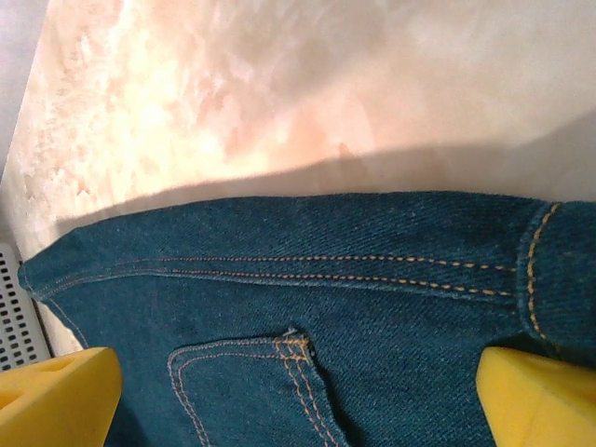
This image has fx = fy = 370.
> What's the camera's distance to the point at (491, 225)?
about 8.8 cm
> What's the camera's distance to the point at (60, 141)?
about 28.8 cm
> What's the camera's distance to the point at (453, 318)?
about 9.6 cm
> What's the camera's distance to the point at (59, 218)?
about 33.4 cm
